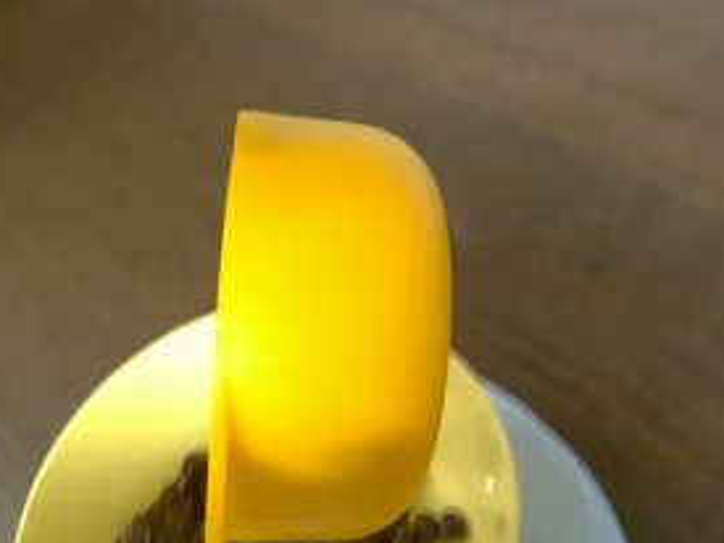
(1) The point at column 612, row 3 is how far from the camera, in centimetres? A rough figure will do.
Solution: 41 centimetres
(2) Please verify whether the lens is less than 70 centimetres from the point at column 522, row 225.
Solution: yes
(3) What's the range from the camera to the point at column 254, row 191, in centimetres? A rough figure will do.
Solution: 11 centimetres
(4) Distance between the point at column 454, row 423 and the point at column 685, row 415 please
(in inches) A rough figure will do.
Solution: 4 inches
